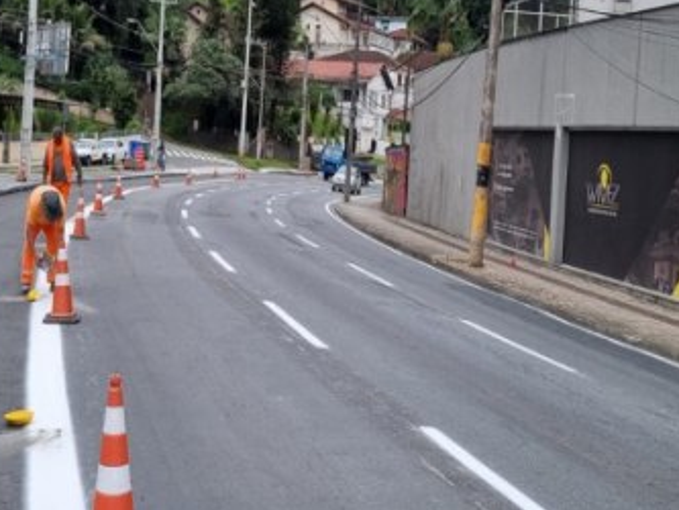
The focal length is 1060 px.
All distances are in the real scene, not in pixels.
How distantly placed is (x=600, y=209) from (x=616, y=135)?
4.74ft

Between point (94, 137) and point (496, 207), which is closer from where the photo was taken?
point (496, 207)

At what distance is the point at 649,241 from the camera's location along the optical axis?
60.2 feet

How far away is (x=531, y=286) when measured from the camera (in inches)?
733

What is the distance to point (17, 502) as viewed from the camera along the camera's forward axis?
5.52m

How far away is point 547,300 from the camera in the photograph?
55.2ft

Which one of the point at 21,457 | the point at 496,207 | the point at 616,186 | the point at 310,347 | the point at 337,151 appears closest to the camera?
the point at 21,457

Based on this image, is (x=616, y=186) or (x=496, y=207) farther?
(x=496, y=207)

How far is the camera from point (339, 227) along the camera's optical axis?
1151 inches

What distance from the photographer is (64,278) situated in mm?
10594

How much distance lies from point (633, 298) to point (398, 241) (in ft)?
26.9

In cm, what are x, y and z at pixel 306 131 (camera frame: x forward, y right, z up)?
(7757, -240, 907)

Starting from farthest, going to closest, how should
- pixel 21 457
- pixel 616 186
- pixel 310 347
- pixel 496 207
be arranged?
pixel 496 207
pixel 616 186
pixel 310 347
pixel 21 457

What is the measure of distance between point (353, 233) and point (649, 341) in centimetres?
1458

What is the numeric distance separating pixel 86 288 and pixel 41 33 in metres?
36.8

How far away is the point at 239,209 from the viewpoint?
103 ft

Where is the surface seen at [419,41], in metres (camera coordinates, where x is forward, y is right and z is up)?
(79.47, 5.97, 16.03)

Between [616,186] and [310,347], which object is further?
[616,186]

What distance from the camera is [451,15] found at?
73.0 meters

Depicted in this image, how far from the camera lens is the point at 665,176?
17.8 meters

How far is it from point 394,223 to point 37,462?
26497mm

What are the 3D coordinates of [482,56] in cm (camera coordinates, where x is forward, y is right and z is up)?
(2819, 378, 528)

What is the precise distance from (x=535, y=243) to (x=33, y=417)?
1759 cm
